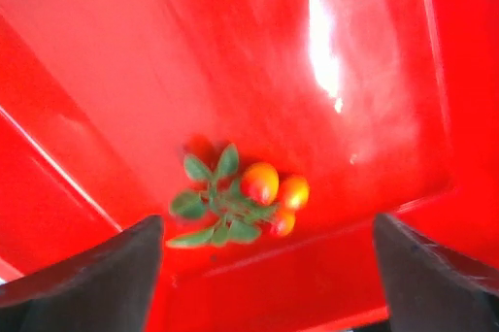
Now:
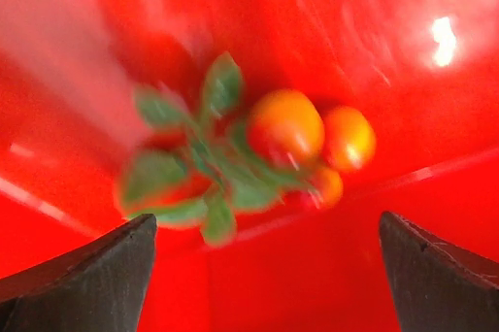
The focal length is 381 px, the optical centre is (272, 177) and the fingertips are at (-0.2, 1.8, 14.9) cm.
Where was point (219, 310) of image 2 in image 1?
[219, 309]
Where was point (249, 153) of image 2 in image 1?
[241, 200]
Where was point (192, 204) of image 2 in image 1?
[206, 232]
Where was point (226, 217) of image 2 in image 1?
[225, 241]
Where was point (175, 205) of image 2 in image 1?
[196, 232]
